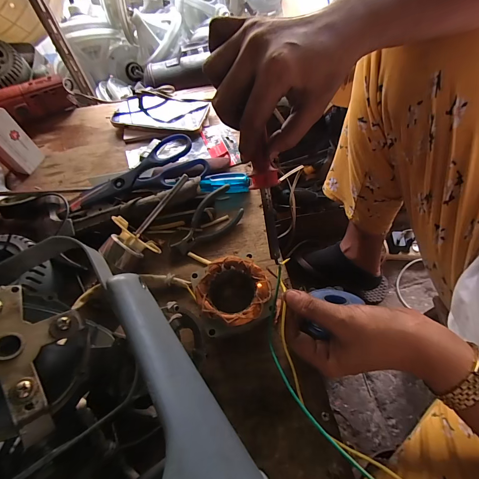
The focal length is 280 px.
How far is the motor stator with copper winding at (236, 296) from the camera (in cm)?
29.8
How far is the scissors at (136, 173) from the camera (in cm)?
39.0
